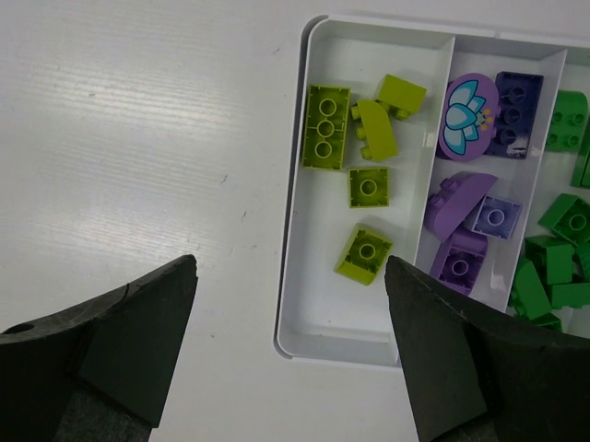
Question: Where along the depth axis is the dark purple brick located at [515, 101], counting from the camera in cm?
Answer: 27.7

Question: I want to know how far point [552, 115] is from the camera. [cm]
Answer: 26.7

Question: How far is it from the dark purple brick located at [515, 101] over to the white tray located at [318, 312] in cm?
Answer: 23.8

Question: Please report the distance between the lens and point [385, 110]. [cm]
Answer: 27.0

Question: Tell me how far into the scene point [401, 240] sits, measured from the camera. [cm]
Answer: 31.6

